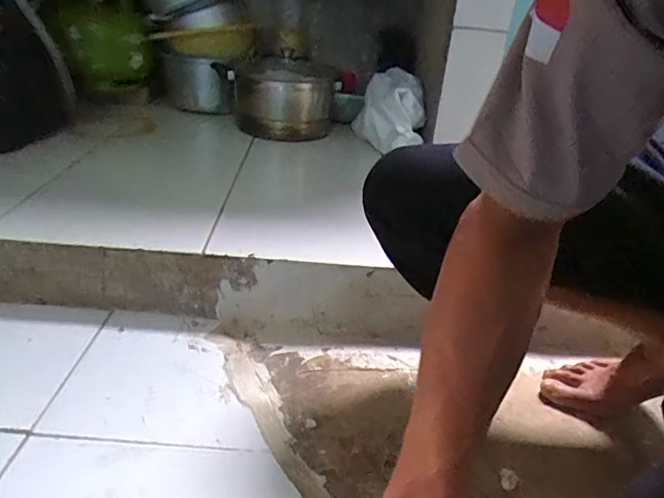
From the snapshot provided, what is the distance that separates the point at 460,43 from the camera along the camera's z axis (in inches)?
38.24

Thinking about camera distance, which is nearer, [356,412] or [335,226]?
[356,412]

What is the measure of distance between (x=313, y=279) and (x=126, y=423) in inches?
11.43

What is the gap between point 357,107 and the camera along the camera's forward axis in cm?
131.2

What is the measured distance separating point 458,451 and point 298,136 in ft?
3.197

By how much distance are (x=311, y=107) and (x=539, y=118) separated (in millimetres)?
930

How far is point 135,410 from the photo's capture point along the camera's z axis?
1.779 feet

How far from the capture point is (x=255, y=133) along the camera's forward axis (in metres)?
1.126

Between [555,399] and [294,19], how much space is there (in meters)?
1.086

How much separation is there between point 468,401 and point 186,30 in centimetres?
112.9

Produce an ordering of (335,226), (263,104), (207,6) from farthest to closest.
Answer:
(335,226)
(207,6)
(263,104)

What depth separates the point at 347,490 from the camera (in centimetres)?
49.8

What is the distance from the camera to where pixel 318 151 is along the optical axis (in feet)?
4.051

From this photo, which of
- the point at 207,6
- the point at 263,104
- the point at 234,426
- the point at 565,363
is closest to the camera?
the point at 234,426

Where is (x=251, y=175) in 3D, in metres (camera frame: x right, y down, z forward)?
(-0.191, -0.173, 1.155)

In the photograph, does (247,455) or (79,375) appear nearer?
(247,455)

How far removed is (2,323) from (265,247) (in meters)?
0.731

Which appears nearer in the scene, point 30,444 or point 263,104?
point 30,444

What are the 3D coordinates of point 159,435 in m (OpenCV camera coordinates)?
(-0.184, 0.200, 0.523)

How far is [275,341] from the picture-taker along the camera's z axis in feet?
2.326

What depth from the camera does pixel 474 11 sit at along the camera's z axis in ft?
3.171

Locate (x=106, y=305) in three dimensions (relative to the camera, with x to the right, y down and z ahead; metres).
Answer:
(-0.315, 0.079, 0.683)

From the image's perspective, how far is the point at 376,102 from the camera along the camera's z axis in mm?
1170
